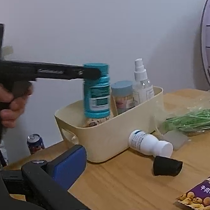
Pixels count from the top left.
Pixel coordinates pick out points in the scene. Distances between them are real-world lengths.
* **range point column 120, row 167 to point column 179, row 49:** 1.063 metres
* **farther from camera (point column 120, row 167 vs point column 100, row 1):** Point column 100, row 1
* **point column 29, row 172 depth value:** 0.093 metres
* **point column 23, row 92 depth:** 0.350 metres
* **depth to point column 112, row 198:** 0.307 metres
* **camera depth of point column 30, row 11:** 0.860 metres
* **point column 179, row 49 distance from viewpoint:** 1.267 metres
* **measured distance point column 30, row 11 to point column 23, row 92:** 0.642 metres
